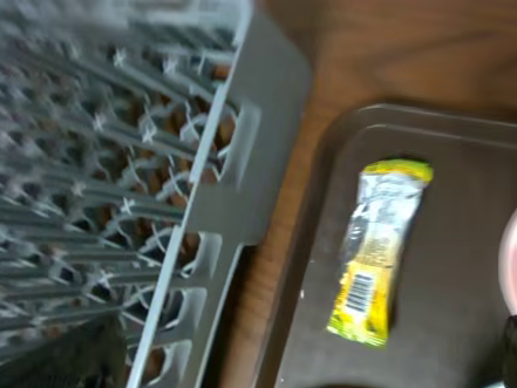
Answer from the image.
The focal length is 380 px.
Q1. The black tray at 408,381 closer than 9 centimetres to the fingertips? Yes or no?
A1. No

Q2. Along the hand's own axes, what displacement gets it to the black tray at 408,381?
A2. Right 7.2 centimetres / down 15.5 centimetres / forward 12.5 centimetres

